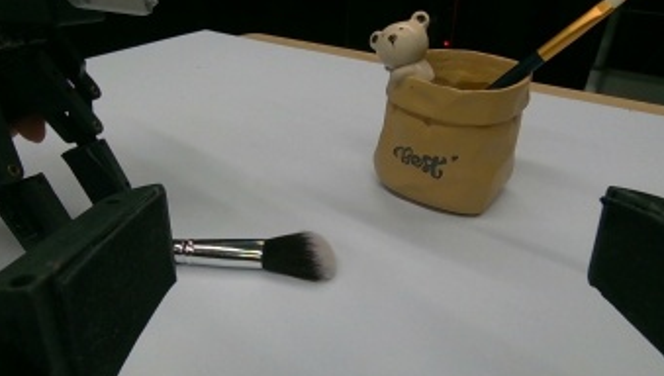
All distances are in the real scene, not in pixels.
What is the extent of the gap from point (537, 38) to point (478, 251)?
1.709 m

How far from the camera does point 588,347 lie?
170 mm

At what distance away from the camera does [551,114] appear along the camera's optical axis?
0.373m

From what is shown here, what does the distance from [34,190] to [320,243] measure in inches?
4.98

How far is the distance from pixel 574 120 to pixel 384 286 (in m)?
0.265

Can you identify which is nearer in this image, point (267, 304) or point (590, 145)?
point (267, 304)

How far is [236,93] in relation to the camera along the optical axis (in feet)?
1.437

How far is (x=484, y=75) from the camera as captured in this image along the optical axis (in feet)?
0.843

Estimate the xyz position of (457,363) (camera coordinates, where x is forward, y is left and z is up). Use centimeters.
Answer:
(16.7, -4.9, -6.9)

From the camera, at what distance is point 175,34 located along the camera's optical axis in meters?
1.382

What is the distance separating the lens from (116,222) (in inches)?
2.78

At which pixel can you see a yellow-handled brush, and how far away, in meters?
(563, 36), 0.205 meters

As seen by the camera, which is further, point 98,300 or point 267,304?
point 267,304

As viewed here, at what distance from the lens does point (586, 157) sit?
304 mm

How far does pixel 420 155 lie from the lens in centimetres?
23.6

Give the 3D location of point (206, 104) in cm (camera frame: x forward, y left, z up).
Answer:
(41.2, 12.1, 8.0)

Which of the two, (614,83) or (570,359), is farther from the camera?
(614,83)
